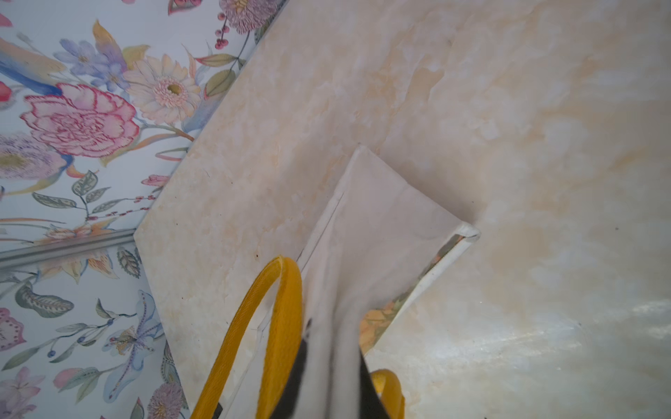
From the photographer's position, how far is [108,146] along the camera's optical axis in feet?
1.380

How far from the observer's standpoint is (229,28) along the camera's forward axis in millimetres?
350

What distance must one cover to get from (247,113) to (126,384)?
0.705 metres

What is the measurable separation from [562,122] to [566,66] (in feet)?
0.136

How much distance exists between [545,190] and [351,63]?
0.773ft

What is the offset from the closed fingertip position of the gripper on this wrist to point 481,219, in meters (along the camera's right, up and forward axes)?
(0.152, 0.034, 0.137)

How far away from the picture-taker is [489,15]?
0.705 ft

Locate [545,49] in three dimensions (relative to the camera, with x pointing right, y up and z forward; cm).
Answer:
(18.5, 11.9, 19.8)

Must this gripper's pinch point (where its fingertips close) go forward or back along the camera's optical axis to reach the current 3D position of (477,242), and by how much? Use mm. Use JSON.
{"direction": "forward", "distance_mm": 141}

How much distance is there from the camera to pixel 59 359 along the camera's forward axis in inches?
20.80

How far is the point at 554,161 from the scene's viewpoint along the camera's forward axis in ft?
0.660

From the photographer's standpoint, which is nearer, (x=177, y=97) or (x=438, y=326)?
(x=438, y=326)

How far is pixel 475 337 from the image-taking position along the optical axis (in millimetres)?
245

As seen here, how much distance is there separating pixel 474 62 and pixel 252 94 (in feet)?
1.015

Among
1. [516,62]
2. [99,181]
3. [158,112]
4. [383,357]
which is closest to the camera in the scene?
[516,62]

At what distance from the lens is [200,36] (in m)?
0.341

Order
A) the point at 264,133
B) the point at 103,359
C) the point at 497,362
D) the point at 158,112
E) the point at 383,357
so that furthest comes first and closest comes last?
the point at 103,359
the point at 158,112
the point at 264,133
the point at 383,357
the point at 497,362

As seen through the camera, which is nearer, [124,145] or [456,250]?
[456,250]

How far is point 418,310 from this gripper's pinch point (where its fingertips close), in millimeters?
218

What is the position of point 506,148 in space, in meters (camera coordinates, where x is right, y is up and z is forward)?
(0.166, 0.045, 0.217)

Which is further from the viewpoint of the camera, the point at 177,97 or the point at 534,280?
the point at 177,97

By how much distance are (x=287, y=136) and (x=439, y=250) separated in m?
0.250

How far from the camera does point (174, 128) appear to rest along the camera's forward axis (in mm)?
463

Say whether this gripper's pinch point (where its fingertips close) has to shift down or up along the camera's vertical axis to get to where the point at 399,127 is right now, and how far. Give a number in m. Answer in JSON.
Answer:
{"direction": "up", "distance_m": 0.128}

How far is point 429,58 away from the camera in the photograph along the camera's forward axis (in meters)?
0.243

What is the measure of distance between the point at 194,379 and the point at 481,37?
800mm

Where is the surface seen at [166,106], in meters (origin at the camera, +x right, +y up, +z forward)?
(-0.282, 0.155, 0.411)
